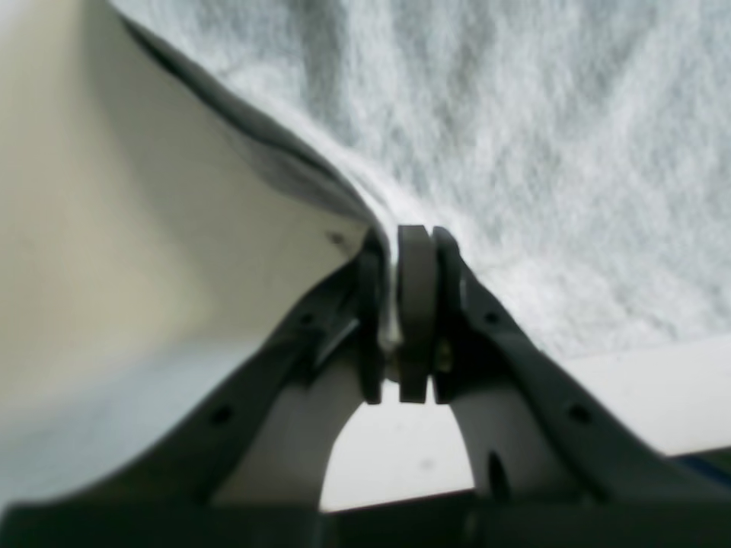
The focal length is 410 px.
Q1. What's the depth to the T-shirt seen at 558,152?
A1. 137 millimeters

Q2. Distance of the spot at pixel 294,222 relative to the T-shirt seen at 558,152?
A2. 95 millimeters

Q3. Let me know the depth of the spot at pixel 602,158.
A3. 137 millimeters

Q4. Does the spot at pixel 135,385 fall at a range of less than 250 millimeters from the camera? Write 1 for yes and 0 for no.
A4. 1

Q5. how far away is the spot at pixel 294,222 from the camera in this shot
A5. 151 millimeters

